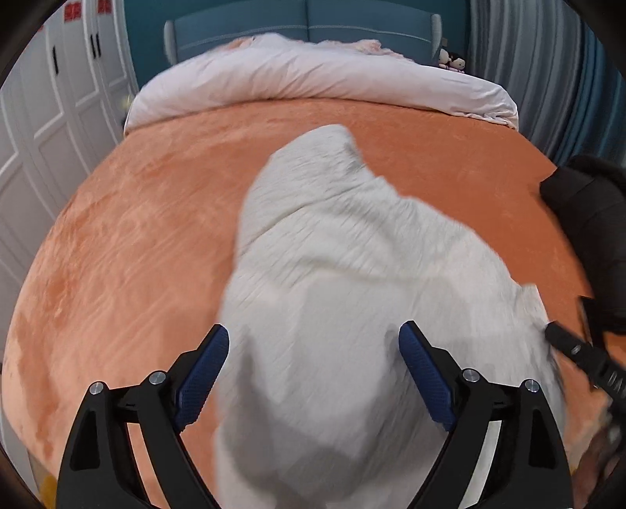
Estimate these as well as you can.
The z-distance from the camera to the orange plush bedspread seen at (129, 243) is 30.1cm.
The rolled pale pink duvet seen at (313, 78) lies at roughly 62.8cm from the camera.
The z-distance from the camera to the spot at (328, 111) is 59.6cm.
